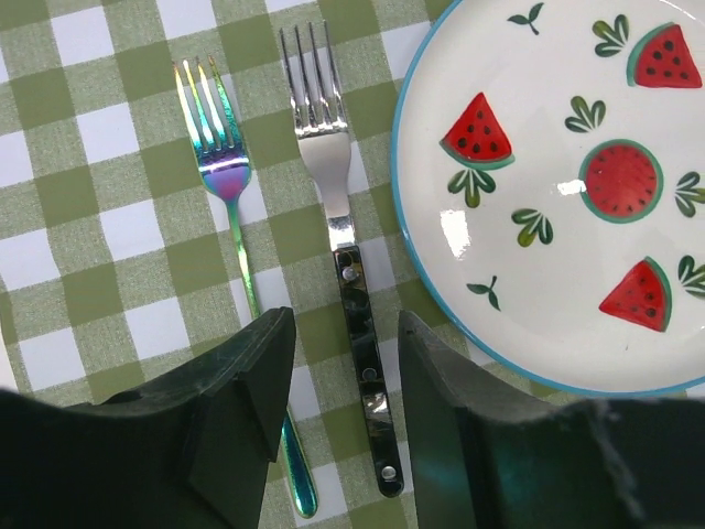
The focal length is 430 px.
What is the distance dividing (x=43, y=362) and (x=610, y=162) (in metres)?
0.281

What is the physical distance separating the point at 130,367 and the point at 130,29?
0.524ft

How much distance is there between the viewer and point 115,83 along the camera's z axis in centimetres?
20.2

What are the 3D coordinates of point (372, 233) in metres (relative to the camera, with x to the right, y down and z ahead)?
(0.007, -0.017, 0.203)

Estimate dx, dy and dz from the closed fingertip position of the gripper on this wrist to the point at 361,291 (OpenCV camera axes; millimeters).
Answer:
(7, -6, 44)

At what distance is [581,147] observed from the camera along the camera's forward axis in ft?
0.664

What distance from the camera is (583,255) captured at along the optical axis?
20.1 cm

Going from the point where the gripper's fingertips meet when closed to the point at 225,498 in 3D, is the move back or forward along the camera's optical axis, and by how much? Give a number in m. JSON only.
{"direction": "back", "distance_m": 0.073}

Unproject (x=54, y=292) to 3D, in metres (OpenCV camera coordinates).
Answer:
(-0.141, 0.011, 0.198)

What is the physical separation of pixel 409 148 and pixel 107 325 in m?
0.160

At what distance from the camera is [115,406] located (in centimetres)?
6.6

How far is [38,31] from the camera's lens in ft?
0.660

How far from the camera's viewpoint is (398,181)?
0.604 feet

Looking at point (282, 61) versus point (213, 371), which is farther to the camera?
point (282, 61)

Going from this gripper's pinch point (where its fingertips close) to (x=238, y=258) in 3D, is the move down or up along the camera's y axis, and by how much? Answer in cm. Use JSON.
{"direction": "up", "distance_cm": 2.1}

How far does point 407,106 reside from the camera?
18.8 centimetres

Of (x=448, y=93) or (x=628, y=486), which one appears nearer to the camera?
(x=628, y=486)

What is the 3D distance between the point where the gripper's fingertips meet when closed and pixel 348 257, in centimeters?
5.1

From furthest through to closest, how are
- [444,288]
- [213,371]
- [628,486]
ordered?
[444,288]
[213,371]
[628,486]

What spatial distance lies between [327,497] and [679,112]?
24.8cm

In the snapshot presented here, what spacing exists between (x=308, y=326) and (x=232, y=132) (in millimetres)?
97

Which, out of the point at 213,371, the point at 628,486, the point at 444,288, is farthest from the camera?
the point at 444,288

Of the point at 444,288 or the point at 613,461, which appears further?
the point at 444,288

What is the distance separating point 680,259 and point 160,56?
265 millimetres

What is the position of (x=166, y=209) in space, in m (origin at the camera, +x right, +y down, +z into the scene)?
(-0.089, -0.027, 0.201)

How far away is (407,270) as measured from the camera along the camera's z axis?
20.4 cm

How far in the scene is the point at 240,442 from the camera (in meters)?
0.083
